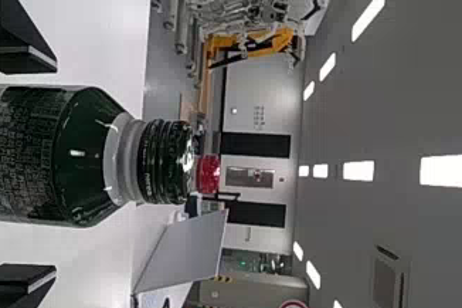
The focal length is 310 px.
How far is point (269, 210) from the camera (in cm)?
1038.9
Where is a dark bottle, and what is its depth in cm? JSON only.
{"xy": [51, 158], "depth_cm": 12.1}
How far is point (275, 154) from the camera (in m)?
10.309
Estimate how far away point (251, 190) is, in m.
10.496
